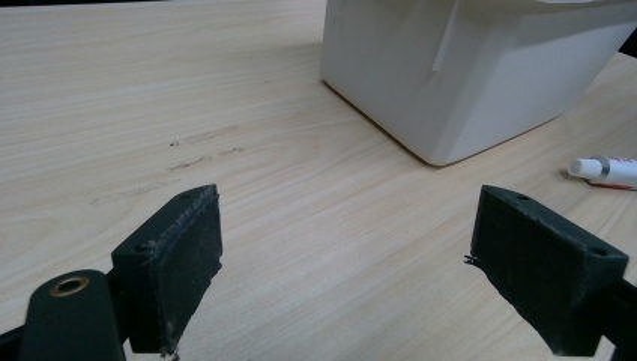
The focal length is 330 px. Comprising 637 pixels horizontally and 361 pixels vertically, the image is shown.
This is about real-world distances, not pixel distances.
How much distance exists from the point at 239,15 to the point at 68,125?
0.274 meters

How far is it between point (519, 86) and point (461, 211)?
0.100 meters

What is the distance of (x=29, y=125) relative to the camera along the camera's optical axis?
0.229 metres

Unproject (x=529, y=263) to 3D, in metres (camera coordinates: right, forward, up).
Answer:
(0.051, 0.078, -0.020)

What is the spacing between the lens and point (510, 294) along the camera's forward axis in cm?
8.5

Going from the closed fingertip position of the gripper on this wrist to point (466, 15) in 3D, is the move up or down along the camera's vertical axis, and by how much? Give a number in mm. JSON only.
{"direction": "up", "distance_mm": 103}

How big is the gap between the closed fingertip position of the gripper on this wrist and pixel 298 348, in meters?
0.077

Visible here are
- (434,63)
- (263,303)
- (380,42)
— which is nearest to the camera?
(263,303)

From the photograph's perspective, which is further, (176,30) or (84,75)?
(176,30)

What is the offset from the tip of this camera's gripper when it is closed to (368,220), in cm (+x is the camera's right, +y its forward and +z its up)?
(2.2, 9.0, -1.7)

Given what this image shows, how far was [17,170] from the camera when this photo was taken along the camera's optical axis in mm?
199

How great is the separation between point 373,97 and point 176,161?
0.523 ft

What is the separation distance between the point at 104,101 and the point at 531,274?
300 mm

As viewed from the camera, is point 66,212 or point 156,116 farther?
point 156,116

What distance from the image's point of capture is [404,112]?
0.810 ft

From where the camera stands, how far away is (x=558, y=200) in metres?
0.237

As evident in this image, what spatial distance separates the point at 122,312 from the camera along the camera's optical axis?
2.50 inches

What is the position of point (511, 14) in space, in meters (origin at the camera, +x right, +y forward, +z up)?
(0.106, 0.179, 0.092)

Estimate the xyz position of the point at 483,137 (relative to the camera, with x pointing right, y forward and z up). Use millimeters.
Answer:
(127, 251, 33)

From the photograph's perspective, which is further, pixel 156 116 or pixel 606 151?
pixel 606 151

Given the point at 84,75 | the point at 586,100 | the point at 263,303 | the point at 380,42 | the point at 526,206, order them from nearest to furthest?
1. the point at 526,206
2. the point at 263,303
3. the point at 380,42
4. the point at 84,75
5. the point at 586,100

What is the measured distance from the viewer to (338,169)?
0.771 ft

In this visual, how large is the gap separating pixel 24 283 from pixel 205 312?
0.280 ft

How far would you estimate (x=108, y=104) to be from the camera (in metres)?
0.258

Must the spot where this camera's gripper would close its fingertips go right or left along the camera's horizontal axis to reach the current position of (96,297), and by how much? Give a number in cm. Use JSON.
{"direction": "left", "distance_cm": 4.9}

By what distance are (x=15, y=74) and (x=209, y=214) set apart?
306 millimetres

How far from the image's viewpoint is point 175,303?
0.229ft
